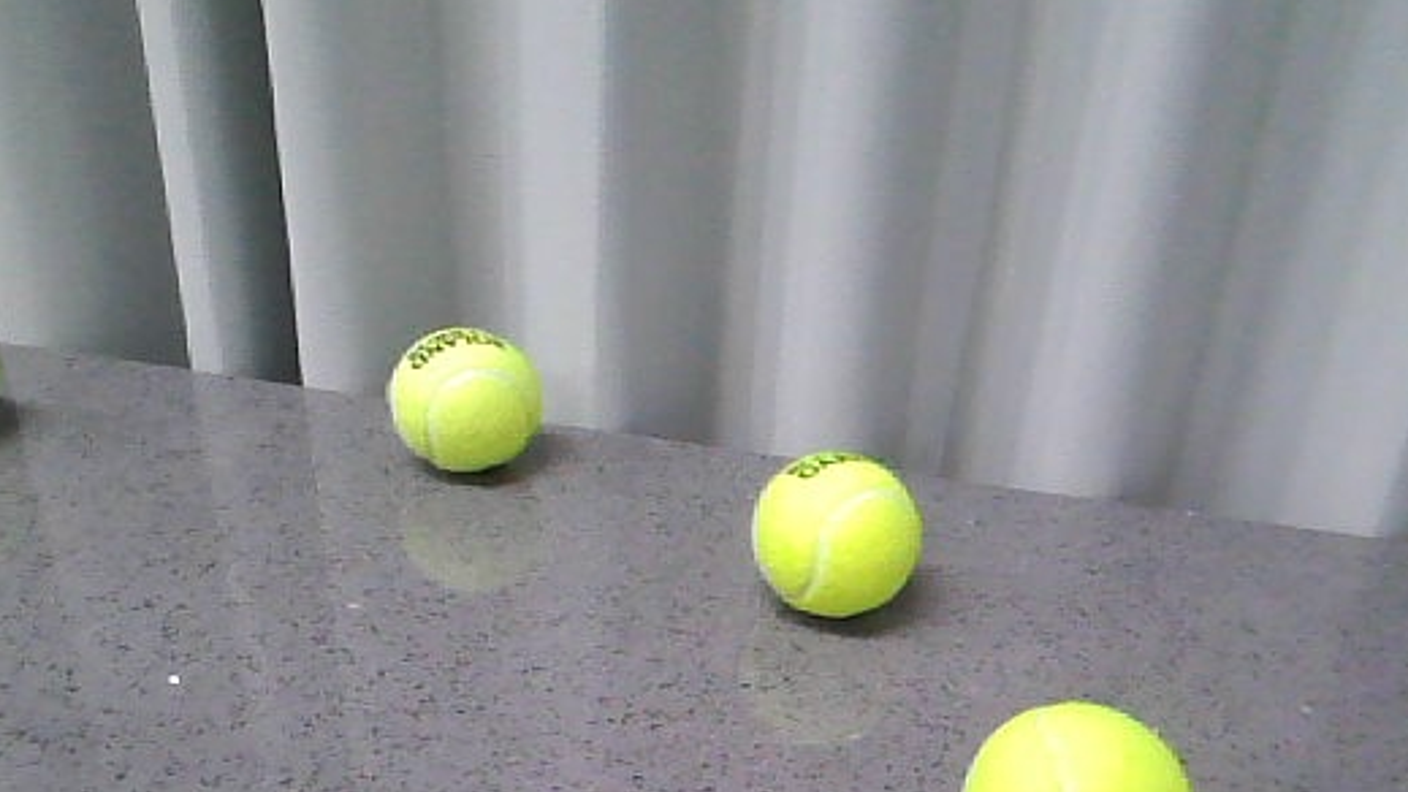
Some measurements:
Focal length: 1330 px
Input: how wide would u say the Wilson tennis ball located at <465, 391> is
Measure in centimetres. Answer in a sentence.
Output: The width of the Wilson tennis ball located at <465, 391> is 6.8 cm.
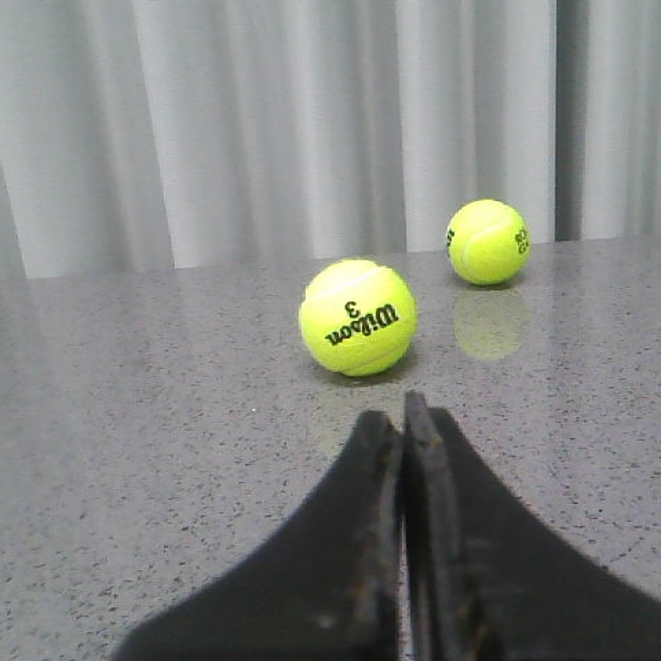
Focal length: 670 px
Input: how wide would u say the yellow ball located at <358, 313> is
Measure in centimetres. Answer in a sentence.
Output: The width of the yellow ball located at <358, 313> is 6.3 cm.
